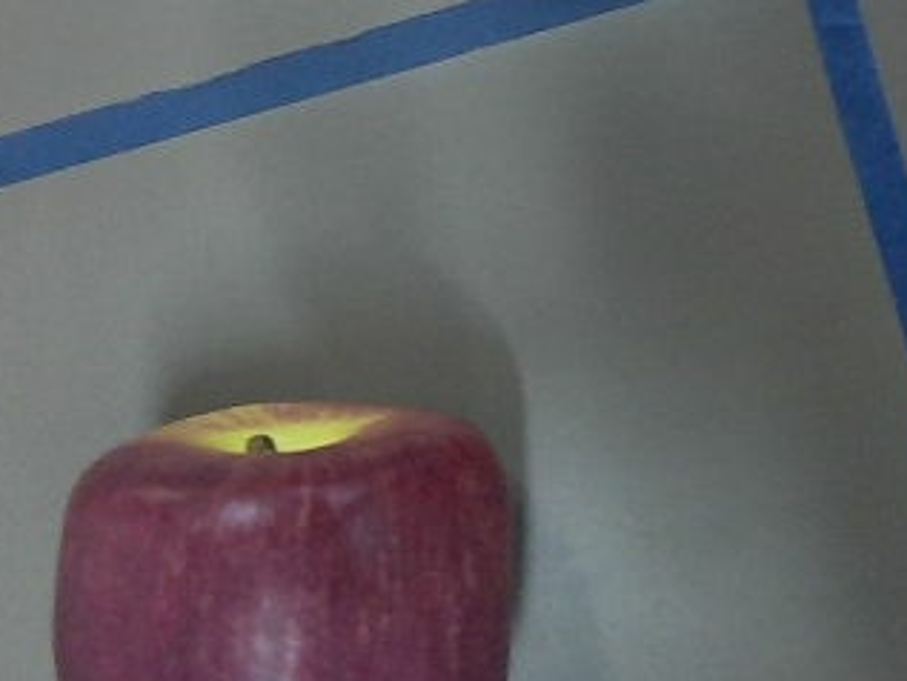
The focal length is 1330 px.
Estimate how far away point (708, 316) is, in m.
0.255
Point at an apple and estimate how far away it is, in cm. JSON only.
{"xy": [310, 550], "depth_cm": 19.7}
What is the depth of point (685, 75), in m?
0.257
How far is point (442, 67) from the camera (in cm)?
25.7
